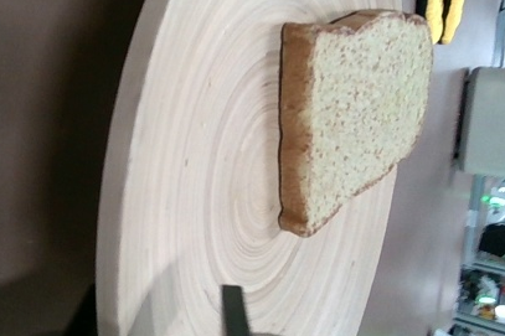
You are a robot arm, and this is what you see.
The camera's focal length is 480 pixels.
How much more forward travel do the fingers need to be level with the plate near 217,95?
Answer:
4.1 centimeters
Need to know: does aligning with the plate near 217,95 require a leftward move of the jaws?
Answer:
No
